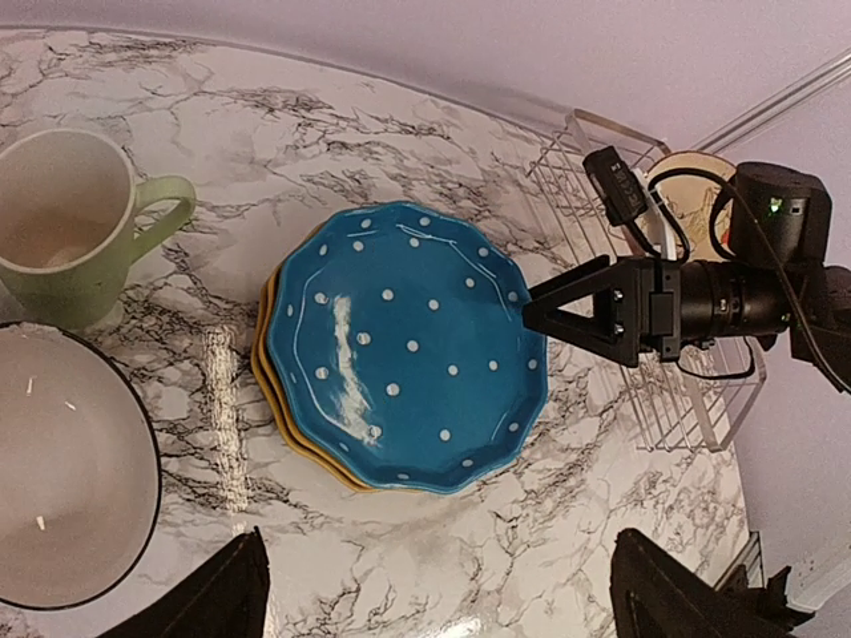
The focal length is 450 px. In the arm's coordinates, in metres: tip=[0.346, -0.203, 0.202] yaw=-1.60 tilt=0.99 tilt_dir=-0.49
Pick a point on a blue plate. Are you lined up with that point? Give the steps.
Blue plate: at (412, 368)
Where the gripper would land if lowered vertically: (261, 524)
Error right in the picture ≈ 0.081 m
Error up in the picture ≈ 0.103 m
Picture right, in the arm's axes = (cos(yaw), sin(yaw)) = (cos(-1.60), sin(-1.60)) = (-0.029, -1.000)
Picture up, in the arm's axes = (-sin(yaw), cos(yaw)) = (1.000, -0.029)
Move = error right * picture right + error up * picture up = 0.081 * (-0.029, -1.000) + 0.103 * (1.000, -0.029) = (0.101, -0.084) m
New position = tip + move = (0.346, -0.203) + (0.101, -0.084) = (0.447, -0.287) m
Distance to move = sqrt(0.101^2 + (-0.084)^2) = 0.131 m
Lined up (within 0.02 m)? 0.131 >= 0.02, so no
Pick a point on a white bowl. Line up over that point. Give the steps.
White bowl: at (81, 479)
Where the gripper would land if lowered vertically: (261, 524)
Error right in the picture ≈ -0.112 m
Error up in the picture ≈ 0.011 m
Picture right, in the arm's axes = (cos(yaw), sin(yaw)) = (cos(-1.60), sin(-1.60)) = (-0.029, -1.000)
Picture up, in the arm's axes = (-sin(yaw), cos(yaw)) = (1.000, -0.029)
Move = error right * picture right + error up * picture up = -0.112 * (-0.029, -1.000) + 0.011 * (1.000, -0.029) = (0.014, 0.112) m
New position = tip + move = (0.346, -0.203) + (0.014, 0.112) = (0.360, -0.091) m
Distance to move = sqrt(0.014^2 + 0.112^2) = 0.113 m
Lined up to begin with (within 0.02 m)? 0.113 >= 0.02, so no
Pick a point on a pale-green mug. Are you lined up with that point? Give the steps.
Pale-green mug: at (72, 200)
Where the gripper would land if lowered vertically: (261, 524)
Error right in the picture ≈ -0.149 m
Error up in the picture ≈ 0.153 m
Picture right, in the arm's axes = (cos(yaw), sin(yaw)) = (cos(-1.60), sin(-1.60)) = (-0.029, -1.000)
Picture up, in the arm's axes = (-sin(yaw), cos(yaw)) = (1.000, -0.029)
Move = error right * picture right + error up * picture up = -0.149 * (-0.029, -1.000) + 0.153 * (1.000, -0.029) = (0.157, 0.145) m
New position = tip + move = (0.346, -0.203) + (0.157, 0.145) = (0.503, -0.058) m
Distance to move = sqrt(0.157^2 + 0.145^2) = 0.214 m
Lined up (within 0.02 m)? 0.214 >= 0.02, so no
